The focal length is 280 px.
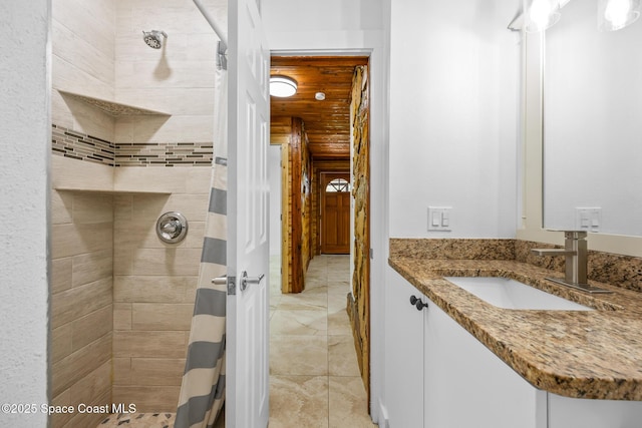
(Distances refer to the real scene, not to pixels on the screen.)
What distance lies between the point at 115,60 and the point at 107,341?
62.8 inches

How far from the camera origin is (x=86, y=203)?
1.43 meters

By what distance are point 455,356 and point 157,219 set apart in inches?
63.0

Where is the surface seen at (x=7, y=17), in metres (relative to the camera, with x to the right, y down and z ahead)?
(-0.47, -0.29, 0.42)

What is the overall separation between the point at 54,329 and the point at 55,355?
0.41 ft

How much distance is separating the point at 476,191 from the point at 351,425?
4.74 ft

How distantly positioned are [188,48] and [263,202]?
1.02m

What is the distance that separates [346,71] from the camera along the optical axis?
8.59ft

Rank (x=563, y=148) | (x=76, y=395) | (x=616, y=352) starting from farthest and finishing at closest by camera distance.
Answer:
(x=76, y=395) > (x=563, y=148) > (x=616, y=352)

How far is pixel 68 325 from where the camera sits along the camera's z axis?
1342 millimetres

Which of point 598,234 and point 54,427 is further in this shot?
point 54,427

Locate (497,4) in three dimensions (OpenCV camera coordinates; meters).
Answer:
(0.92, -1.09, 1.45)

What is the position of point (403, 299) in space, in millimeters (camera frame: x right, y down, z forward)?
(359, 370, 1204)

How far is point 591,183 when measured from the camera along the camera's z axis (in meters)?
1.01

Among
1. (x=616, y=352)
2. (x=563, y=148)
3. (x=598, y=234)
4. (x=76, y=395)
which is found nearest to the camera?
(x=616, y=352)

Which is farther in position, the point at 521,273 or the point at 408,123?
the point at 408,123

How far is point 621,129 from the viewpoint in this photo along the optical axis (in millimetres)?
900

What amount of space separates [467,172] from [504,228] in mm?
343

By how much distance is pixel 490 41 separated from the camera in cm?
145

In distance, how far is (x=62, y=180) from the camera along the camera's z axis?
1.30 meters

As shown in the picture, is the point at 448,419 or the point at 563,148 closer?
the point at 448,419

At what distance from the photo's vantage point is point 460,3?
1.44m

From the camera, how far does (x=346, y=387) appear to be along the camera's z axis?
6.08 ft
